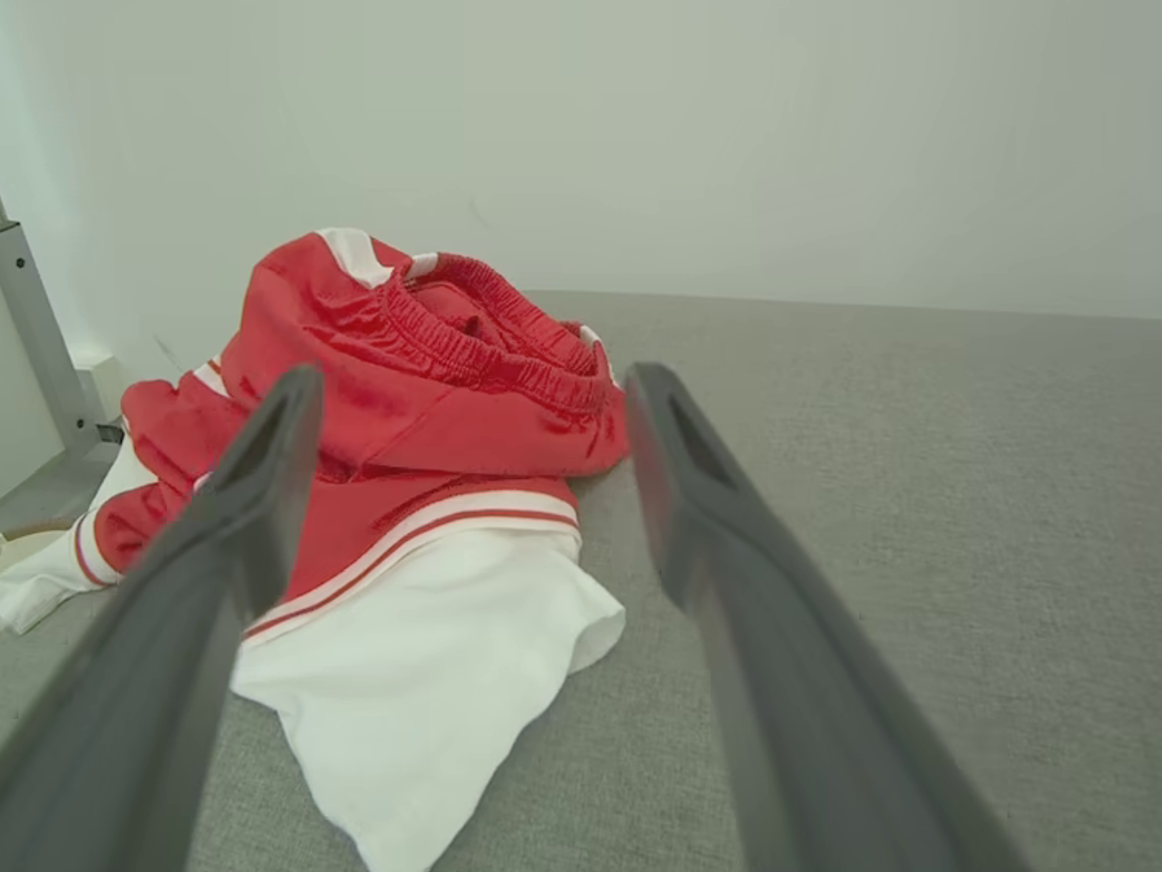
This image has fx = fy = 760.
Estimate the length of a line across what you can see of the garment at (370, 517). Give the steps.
Real size ≈ 21.4 cm
Endpoints: (245, 695), (525, 298)
Size in pixels = √((525 − 245)² + (695 − 298)²) = 486 px
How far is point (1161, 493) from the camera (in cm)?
29.3
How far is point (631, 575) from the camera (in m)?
0.298
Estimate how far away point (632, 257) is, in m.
0.732
